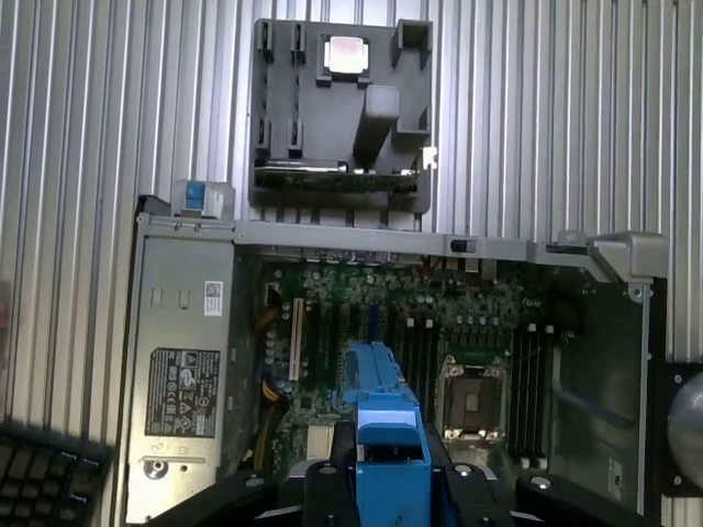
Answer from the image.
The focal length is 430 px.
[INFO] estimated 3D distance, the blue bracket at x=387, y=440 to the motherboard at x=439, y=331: 38.0 cm
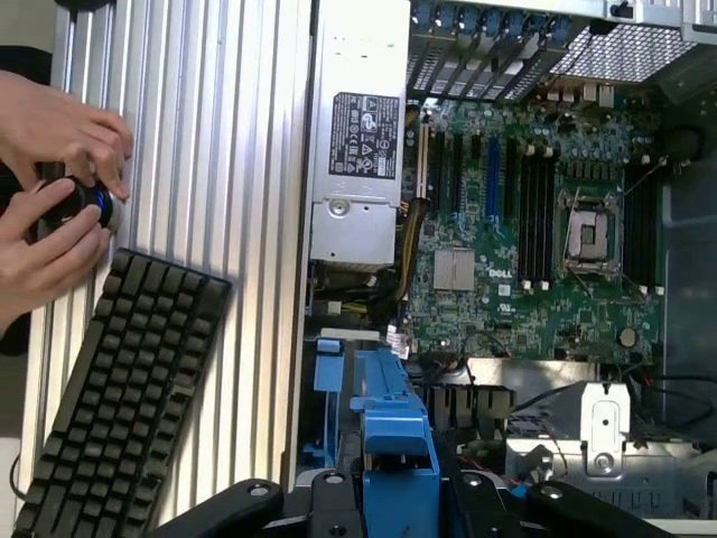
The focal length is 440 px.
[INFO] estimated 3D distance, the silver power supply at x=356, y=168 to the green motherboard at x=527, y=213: 24.9 cm
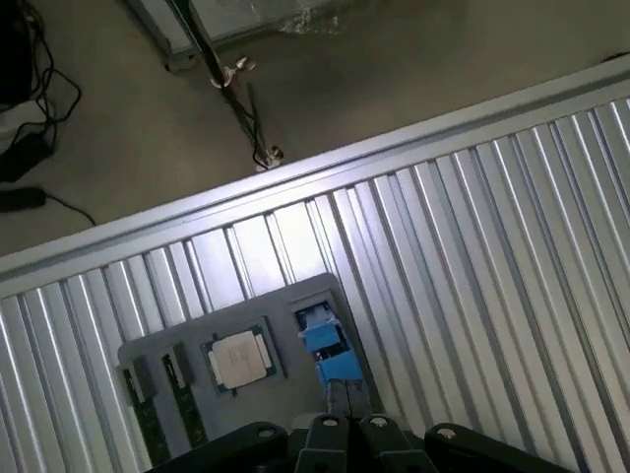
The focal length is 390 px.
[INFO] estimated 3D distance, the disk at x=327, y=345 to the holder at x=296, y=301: 15.0 cm
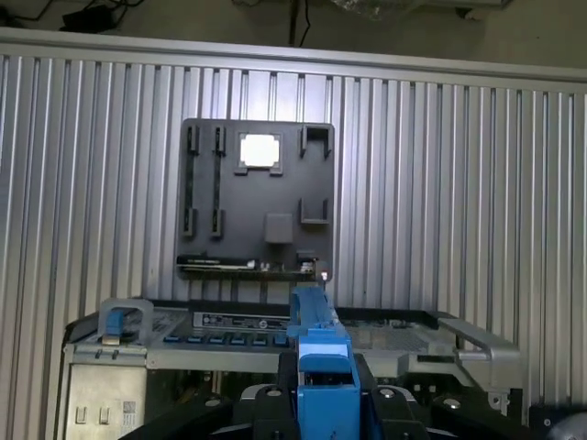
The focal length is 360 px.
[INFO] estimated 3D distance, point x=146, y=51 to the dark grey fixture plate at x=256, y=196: 25.7 cm
